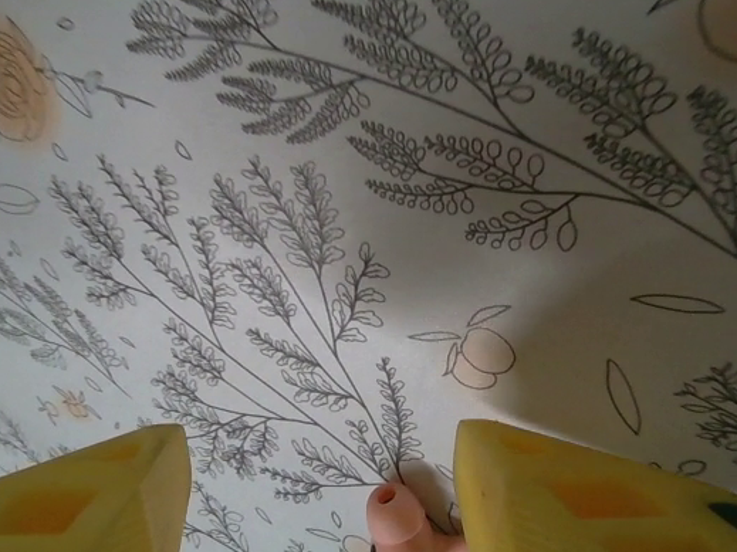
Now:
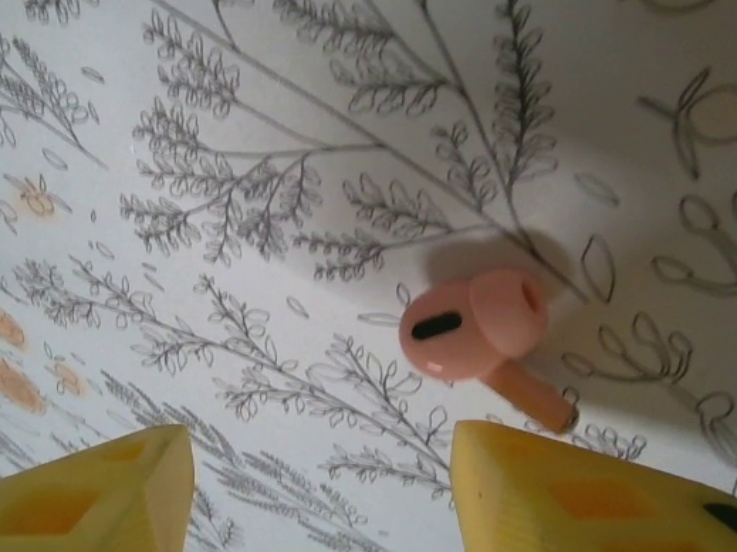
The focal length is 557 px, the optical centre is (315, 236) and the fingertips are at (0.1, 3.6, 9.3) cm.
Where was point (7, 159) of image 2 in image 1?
[57, 376]
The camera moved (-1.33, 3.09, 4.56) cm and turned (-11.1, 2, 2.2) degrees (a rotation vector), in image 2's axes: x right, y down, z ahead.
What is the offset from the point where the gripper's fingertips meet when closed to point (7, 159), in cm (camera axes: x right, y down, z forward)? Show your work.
Match in image 1: (57, 376)
Lens distortion: small
Corrected for the turn = (57, 376) rotated by (11.1, -2, -2.2) degrees = (45, 277)
Shift in y = 277 - 159 = 118 px
Pixels from centre = 277 - 236 = 41 px
Depth = (focal length × move down - pixels from centre × move ahead) / shift = (557 × 3.09 - 41 × 4.56) / 118 = (1721.13 - 186.96) / 118 = 1534.17 / 118 = 13.0 cm
Right of the camera = (x - centre x) × depth / focal length = (7 - 315) × 13.0 / 557 = -7.2 cm
Down from the camera = (y - centre y) × depth / focal length = (159 - 236) × 13.0 / 557 = -1.8 cm
From the fingertips = (right, down, depth) - fingertips = (-7.2, -1.8, 13.0) - (0.1, 3.6, 9.3) = (-7.3, -5.4, 3.7) cm
Is that point where the fingertips would close? no
